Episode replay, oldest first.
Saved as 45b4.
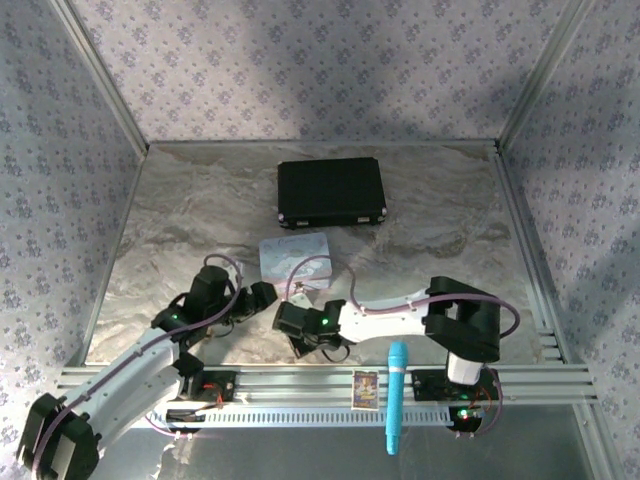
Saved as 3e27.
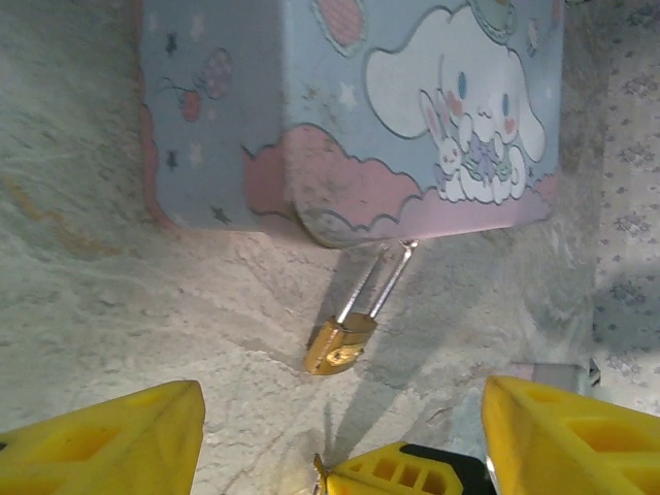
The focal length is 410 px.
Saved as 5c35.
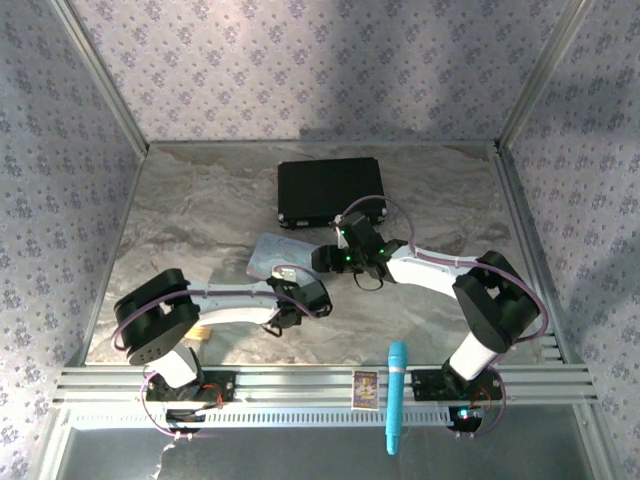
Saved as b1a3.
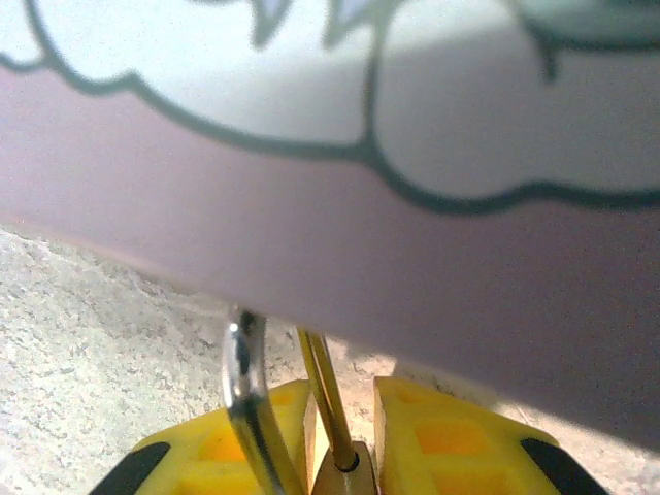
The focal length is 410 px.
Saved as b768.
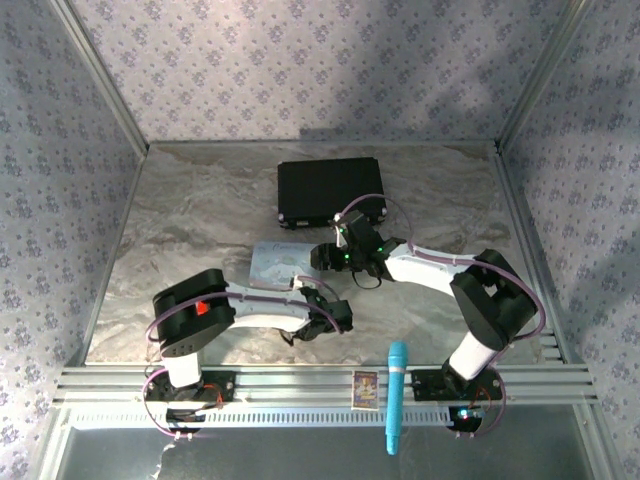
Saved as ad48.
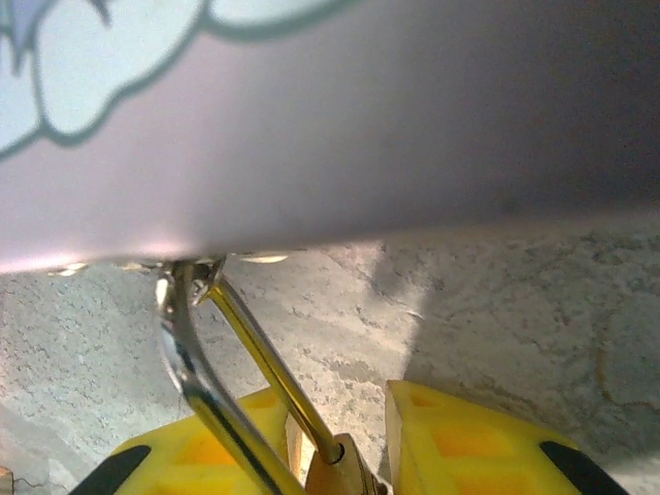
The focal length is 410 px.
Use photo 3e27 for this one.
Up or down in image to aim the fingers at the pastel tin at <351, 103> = up
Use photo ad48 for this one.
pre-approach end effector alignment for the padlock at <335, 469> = 1 mm to the left; 4 mm down
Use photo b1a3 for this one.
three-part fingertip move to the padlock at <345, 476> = 1 mm to the right; 8 mm down; 13 mm back
